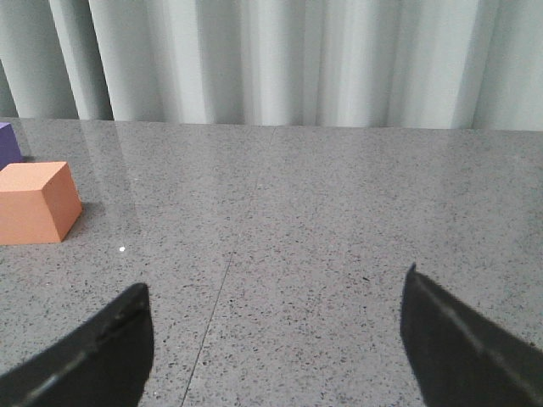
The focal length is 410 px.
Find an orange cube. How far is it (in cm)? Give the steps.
Position in the image: (40, 203)
Edges: (39, 163), (41, 243)
Size in the image = √((41 - 39)² + (243 - 163)²) = 80 px
Real size ≈ 8.1 cm
Distance = focal length × real size / size in the image = 410 × 8.1 / 80 = 41.5 cm
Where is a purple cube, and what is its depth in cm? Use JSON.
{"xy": [10, 153], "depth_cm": 54.5}
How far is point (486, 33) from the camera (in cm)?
59.8
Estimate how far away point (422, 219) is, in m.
0.438
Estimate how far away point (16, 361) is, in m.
0.296
